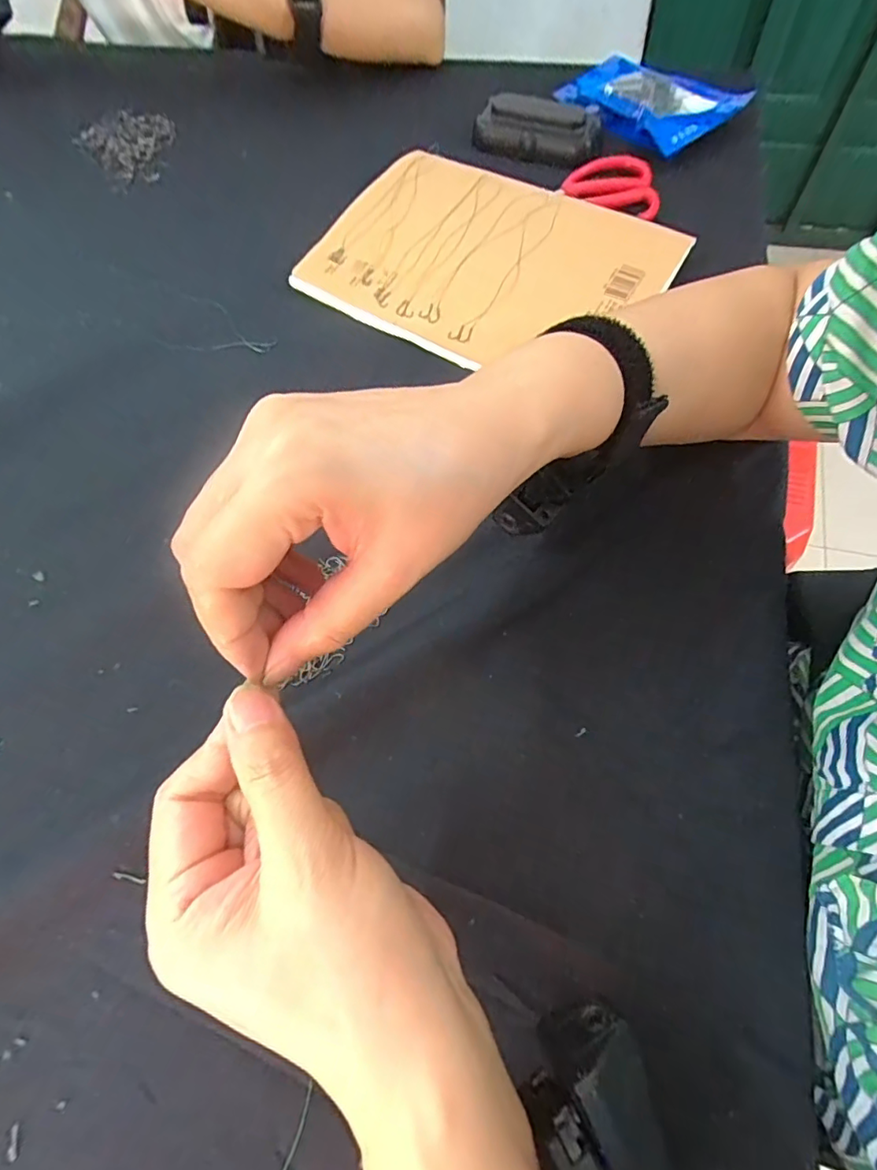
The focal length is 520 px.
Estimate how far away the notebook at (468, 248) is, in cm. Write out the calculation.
Edges: (290, 284), (694, 240)
True size ≈ 31.4 cm
Apparent size = sqrt((694 - 290)^2 + (284 - 240)^2) = 406 px
Depth = focal length * true size / apparent size = 520 * 31.4 / 406 = 40.2 cm
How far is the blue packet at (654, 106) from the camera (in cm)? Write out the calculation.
Edges: (554, 92), (754, 96)
True size ≈ 18.0 cm
Apparent size = sqrt((754 - 554)^2 + (96 - 92)^2) = 200 px
Depth = focal length * true size / apparent size = 520 * 18.0 / 200 = 46.8 cm
